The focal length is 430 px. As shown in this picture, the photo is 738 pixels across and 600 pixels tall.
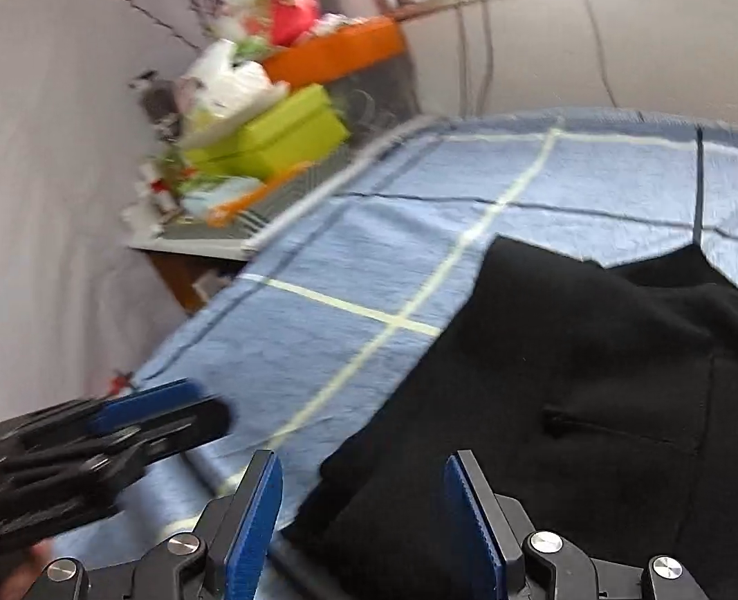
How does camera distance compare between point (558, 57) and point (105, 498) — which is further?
point (558, 57)

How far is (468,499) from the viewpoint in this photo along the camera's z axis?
0.088 m

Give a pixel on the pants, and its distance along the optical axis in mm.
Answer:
(605, 410), 138 mm

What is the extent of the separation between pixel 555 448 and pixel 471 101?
0.723m

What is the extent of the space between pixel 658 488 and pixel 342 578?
11.9 centimetres

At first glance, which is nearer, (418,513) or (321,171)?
(418,513)

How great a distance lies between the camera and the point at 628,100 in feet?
1.699

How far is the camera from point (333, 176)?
623 mm

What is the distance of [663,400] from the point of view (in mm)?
131

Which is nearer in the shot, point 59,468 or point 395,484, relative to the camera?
point 59,468

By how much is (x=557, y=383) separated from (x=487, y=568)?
106 mm

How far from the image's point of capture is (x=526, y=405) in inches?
6.16

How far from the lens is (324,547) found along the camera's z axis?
0.441ft

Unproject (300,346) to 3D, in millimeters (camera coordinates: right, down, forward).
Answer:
(-46, 31, 283)

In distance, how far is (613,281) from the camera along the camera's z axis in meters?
0.182

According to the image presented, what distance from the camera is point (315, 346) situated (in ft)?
0.909

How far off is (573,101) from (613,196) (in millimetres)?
396

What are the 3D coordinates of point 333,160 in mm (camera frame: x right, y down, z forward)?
(-53, -211, 618)
